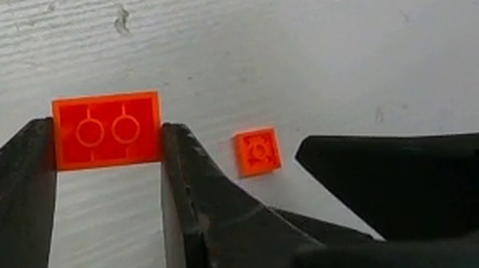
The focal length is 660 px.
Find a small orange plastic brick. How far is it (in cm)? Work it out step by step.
Pixel: (101, 131)
Opposite edges: (104, 95), (110, 165)
Apparent size = √((110 − 104)² + (165 − 95)²) = 70 px
Real size ≈ 1.6 cm
Depth = focal length × real size / apparent size = 660 × 1.6 / 70 = 15.1 cm
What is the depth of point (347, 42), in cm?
28.2
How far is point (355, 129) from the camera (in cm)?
27.4
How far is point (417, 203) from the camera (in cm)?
20.3
